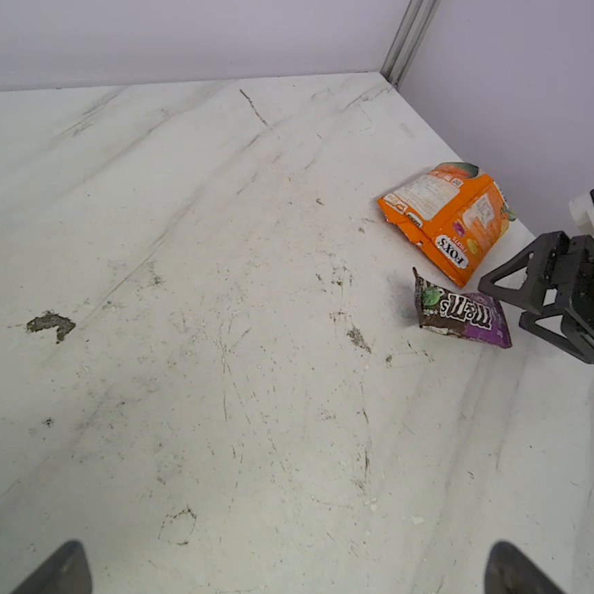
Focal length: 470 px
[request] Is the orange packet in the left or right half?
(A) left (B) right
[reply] B
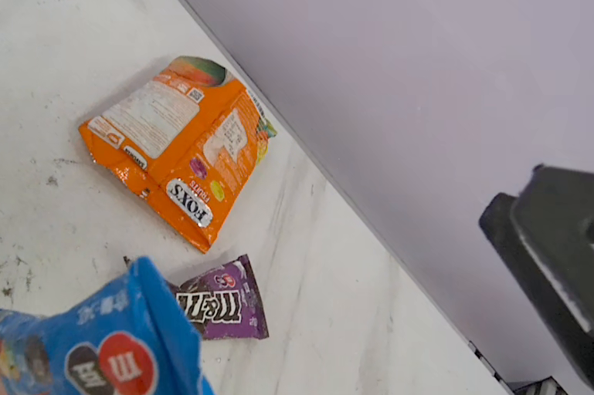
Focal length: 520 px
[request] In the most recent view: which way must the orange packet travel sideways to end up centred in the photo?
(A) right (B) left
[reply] A
